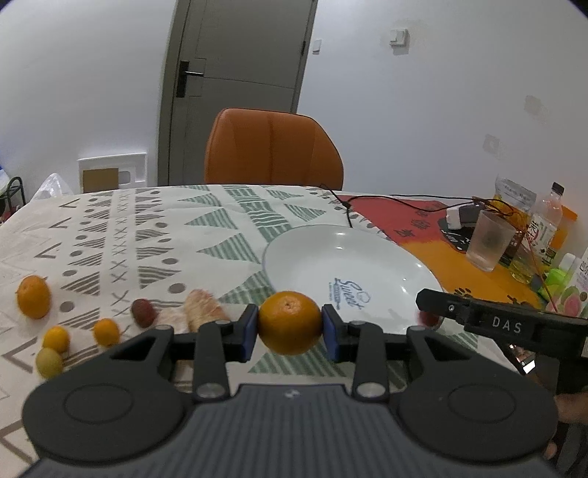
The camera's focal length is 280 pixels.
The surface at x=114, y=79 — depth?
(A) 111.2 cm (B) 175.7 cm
A
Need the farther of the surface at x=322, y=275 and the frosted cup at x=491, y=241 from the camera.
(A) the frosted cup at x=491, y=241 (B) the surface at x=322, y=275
A
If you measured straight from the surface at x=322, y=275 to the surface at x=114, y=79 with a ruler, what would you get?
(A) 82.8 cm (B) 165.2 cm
B
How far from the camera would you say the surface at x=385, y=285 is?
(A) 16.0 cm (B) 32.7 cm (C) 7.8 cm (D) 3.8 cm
B
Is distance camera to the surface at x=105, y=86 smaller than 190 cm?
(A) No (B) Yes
B
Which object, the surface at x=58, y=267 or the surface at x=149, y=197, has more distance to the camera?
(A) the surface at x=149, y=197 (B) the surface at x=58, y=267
A
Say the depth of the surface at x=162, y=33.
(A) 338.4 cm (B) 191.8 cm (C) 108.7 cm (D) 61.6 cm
C
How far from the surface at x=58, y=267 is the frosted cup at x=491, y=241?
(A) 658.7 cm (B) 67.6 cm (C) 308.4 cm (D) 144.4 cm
B
